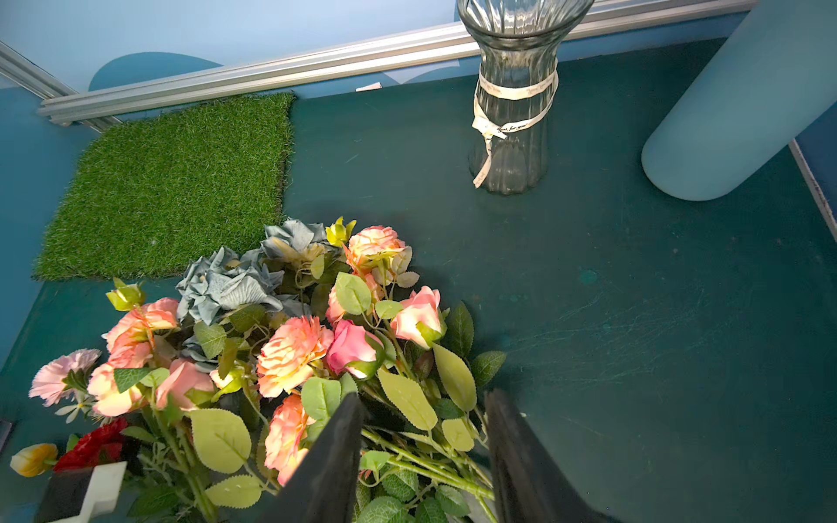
The light blue vase at x=733, y=118 right of the gripper? (Y/N)
Y.
please estimate depth for the light blue vase at x=733, y=118
In cm, please. Digits only.
24.4
